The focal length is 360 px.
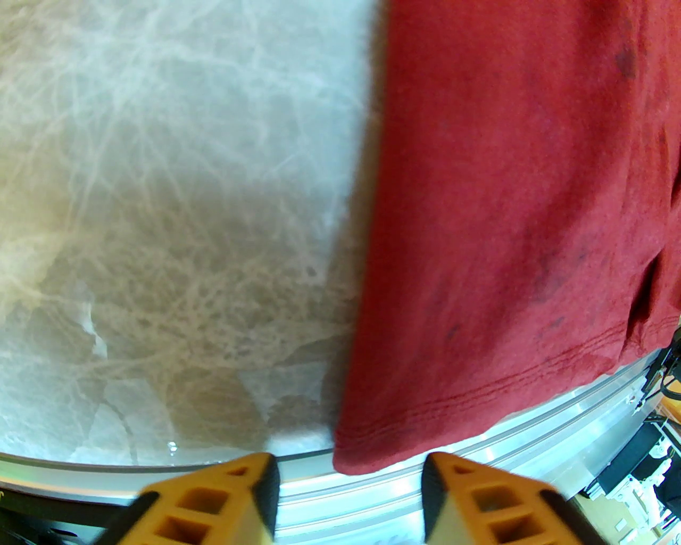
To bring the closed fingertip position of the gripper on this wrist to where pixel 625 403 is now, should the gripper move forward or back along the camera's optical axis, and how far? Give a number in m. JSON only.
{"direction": "forward", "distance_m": 0.158}

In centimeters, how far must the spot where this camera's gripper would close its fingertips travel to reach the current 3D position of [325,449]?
1.2

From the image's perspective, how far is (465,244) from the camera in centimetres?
7.0

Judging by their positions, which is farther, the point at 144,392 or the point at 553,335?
the point at 553,335

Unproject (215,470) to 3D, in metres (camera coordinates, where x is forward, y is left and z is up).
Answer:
(0.073, 0.030, -0.045)

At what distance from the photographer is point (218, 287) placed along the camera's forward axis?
64mm

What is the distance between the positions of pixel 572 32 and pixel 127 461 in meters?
0.165

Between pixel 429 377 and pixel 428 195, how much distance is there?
0.048 m

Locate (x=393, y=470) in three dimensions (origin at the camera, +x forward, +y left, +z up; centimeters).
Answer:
(12.5, -2.1, -7.3)

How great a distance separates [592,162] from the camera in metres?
0.070

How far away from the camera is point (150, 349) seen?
66mm

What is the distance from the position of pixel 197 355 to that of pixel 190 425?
0.98 inches

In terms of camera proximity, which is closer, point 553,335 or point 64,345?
point 64,345

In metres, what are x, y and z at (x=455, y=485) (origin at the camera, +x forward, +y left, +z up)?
(0.068, -0.026, -0.045)

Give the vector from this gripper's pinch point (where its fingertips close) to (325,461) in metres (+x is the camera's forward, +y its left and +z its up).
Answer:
(0.014, 0.000, -0.012)

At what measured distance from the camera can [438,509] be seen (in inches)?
2.73

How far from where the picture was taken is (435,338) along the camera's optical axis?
3.23 inches

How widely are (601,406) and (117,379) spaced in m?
0.301

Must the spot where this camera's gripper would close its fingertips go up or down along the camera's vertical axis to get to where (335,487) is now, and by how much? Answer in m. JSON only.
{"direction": "down", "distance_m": 0.030}

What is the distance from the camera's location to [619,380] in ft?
0.647

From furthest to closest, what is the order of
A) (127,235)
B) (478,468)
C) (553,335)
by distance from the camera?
(553,335), (478,468), (127,235)

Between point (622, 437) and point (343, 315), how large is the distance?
61.0 cm

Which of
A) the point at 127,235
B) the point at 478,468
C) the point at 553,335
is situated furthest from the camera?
the point at 553,335

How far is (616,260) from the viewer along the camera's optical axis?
0.313 ft

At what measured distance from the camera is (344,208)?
0.211ft

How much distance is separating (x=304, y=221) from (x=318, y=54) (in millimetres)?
30

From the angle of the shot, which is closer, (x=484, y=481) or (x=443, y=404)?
(x=484, y=481)
